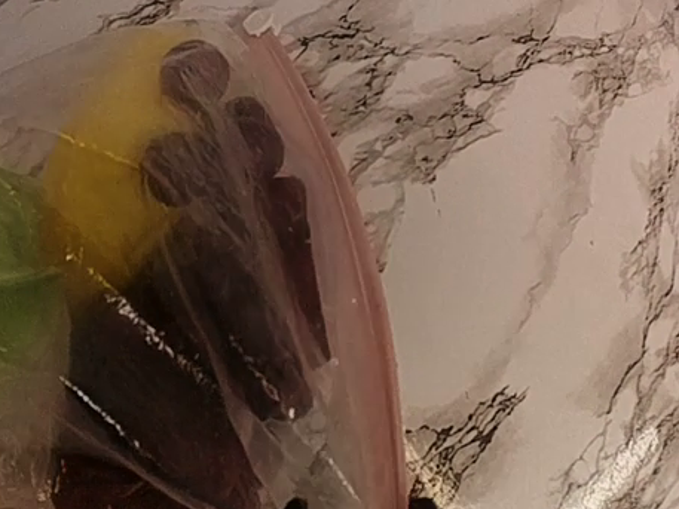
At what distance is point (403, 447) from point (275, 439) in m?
0.051

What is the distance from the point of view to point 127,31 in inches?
8.45

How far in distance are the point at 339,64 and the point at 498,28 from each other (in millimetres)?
89

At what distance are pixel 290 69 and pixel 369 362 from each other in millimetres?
134

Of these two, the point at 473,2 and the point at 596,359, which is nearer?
the point at 596,359

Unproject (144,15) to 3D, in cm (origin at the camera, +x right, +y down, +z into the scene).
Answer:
(-9.7, -11.9, 21.8)

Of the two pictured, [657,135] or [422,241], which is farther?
[657,135]

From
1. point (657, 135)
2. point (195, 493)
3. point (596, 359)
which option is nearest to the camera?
point (195, 493)

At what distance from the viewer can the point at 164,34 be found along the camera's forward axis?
0.704 feet

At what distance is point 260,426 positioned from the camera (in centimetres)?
18.4

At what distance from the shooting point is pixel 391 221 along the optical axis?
0.682 ft

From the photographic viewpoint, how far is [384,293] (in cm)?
20.2

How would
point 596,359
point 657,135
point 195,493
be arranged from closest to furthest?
point 195,493 < point 596,359 < point 657,135

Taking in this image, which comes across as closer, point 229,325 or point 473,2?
point 229,325

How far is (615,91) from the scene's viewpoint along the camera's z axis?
0.236 metres

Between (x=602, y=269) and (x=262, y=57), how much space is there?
0.613ft

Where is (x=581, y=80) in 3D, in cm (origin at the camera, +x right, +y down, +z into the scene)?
(12.8, -9.3, 23.5)

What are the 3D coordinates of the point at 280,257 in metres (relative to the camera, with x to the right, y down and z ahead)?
(-0.024, 0.001, 0.199)

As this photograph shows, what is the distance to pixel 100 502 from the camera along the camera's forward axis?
0.168 metres

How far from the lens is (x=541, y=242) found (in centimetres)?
21.3

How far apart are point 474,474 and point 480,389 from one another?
0.036 m

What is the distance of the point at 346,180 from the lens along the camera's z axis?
8.25 inches

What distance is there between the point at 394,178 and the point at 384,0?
0.323 feet
